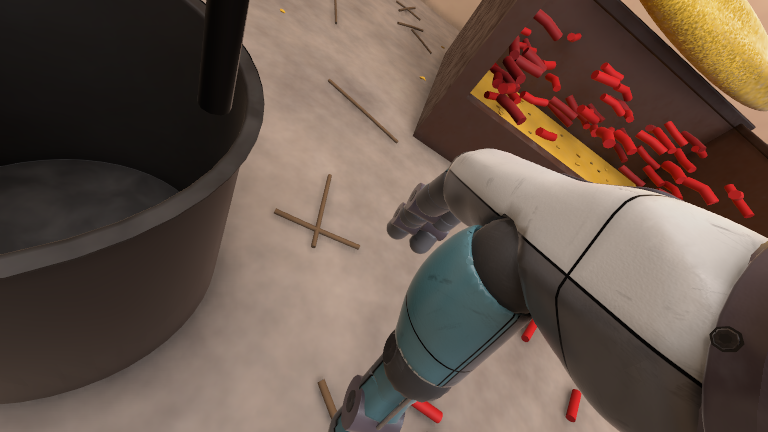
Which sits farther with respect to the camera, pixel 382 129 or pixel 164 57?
pixel 382 129

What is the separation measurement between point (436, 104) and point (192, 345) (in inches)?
29.97

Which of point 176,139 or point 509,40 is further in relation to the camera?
point 509,40

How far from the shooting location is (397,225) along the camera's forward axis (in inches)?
9.32

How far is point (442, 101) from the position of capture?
0.832m

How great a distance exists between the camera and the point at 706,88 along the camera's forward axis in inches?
49.74

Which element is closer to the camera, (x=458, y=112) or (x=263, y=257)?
(x=263, y=257)

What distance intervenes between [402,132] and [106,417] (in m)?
0.820

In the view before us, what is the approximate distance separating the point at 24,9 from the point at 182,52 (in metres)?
0.132

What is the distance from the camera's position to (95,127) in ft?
1.313

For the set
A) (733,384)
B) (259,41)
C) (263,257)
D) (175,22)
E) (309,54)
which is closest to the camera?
(733,384)

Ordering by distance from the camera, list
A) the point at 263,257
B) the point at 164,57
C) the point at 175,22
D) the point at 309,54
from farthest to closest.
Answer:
1. the point at 309,54
2. the point at 263,257
3. the point at 164,57
4. the point at 175,22

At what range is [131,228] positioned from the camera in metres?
0.158

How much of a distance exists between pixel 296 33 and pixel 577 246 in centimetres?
105.2

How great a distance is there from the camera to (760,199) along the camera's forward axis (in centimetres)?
111.9

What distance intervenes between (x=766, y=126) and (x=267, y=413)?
9.207 feet

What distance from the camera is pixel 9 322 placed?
0.541 feet

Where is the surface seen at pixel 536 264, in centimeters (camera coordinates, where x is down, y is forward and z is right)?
(1.2, 7.9, 3.9)

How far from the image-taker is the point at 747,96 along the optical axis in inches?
47.17

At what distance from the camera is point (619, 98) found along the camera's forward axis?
1.374 meters

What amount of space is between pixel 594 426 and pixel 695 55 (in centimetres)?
133.4

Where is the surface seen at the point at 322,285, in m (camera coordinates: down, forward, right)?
(0.117, 0.521, -0.104)

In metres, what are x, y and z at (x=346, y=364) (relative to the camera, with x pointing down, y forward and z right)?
(0.227, 0.471, -0.057)
